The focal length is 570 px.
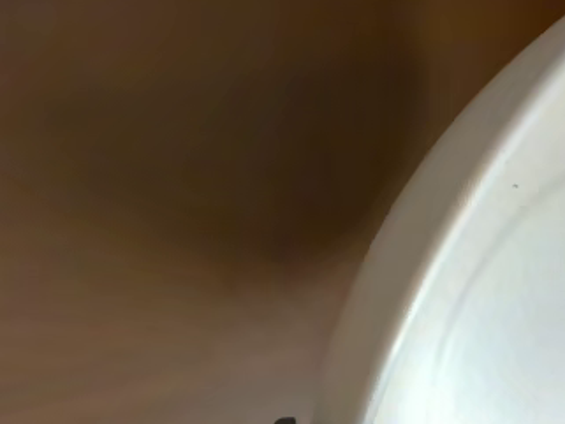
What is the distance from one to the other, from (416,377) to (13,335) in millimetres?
187

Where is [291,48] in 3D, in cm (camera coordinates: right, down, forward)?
(0.5, -7.9, 28.2)

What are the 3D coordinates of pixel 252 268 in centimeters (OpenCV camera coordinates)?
(-1.4, 2.6, 26.6)

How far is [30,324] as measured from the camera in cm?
23.9

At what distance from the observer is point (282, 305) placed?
268 millimetres

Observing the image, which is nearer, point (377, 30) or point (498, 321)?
point (498, 321)

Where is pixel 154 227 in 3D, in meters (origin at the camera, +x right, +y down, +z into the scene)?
(-0.057, 0.007, 0.256)

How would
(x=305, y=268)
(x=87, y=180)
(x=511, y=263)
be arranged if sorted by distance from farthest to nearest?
(x=305, y=268) → (x=87, y=180) → (x=511, y=263)

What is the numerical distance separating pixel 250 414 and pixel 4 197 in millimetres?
142

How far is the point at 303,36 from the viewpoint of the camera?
0.933 ft

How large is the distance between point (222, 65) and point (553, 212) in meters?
0.19

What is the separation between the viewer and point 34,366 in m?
0.24

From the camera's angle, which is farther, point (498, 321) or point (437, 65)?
point (437, 65)

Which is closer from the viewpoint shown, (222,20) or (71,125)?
(71,125)

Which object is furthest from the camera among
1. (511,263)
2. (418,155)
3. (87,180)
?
(418,155)

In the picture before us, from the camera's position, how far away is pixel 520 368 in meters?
0.12

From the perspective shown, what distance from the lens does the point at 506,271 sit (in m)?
0.11

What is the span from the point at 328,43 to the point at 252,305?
13.4 cm

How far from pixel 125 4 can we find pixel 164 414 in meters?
0.18

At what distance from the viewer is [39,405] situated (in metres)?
0.24

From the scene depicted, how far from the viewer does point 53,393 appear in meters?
0.24

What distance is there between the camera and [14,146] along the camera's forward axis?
245mm

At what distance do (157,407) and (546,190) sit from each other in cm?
19.5
